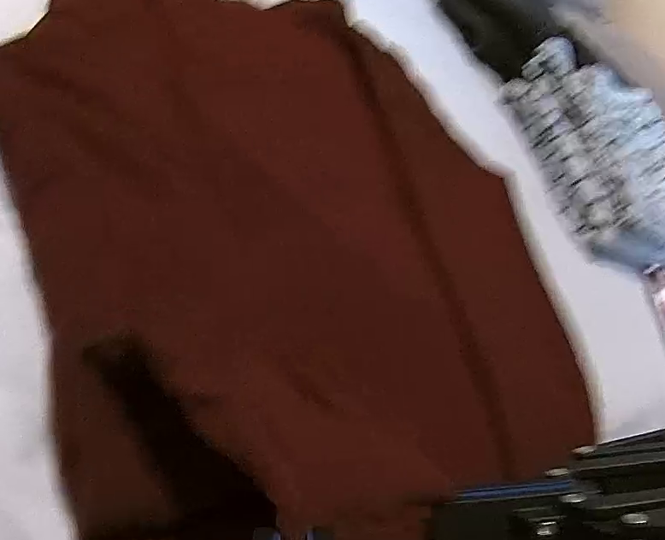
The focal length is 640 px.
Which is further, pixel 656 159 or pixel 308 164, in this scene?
pixel 656 159

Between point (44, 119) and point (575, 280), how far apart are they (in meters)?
0.45

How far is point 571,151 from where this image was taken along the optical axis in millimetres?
604

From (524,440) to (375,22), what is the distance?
0.46m

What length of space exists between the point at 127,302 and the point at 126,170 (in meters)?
0.08

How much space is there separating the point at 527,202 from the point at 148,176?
385 mm

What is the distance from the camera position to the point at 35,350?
0.23 meters

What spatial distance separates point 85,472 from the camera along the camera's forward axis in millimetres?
210

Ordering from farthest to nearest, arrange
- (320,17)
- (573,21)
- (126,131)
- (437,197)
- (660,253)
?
(573,21)
(660,253)
(320,17)
(437,197)
(126,131)

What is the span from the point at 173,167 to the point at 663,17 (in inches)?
48.70

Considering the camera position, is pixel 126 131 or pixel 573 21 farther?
pixel 573 21

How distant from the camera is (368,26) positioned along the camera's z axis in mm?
623

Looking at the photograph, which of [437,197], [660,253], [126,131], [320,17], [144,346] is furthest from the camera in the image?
[660,253]

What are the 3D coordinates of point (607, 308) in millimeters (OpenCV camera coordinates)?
(255, 27, 557)

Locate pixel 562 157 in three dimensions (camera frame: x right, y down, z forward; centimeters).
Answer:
(23.0, -12.0, 61.4)

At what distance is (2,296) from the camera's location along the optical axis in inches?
9.43

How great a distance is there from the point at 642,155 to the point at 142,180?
0.56 meters

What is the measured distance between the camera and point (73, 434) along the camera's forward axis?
21.6 cm

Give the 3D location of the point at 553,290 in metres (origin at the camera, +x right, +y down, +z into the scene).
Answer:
(0.182, 0.012, 0.508)

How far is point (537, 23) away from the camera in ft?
2.27

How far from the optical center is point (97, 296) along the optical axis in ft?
0.82

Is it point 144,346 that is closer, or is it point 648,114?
point 144,346

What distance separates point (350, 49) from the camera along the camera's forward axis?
20.35 inches
